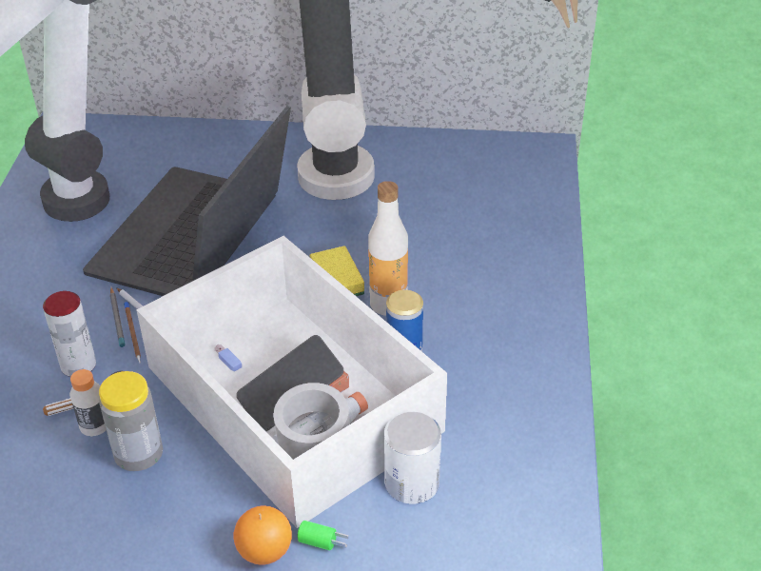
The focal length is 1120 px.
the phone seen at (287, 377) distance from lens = 161 centimetres
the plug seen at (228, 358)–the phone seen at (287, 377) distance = 13 centimetres
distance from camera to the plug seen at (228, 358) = 169 centimetres
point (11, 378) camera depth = 169 centimetres
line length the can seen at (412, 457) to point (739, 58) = 278 centimetres
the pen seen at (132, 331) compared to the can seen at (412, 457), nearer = the can
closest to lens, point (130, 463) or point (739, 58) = point (130, 463)
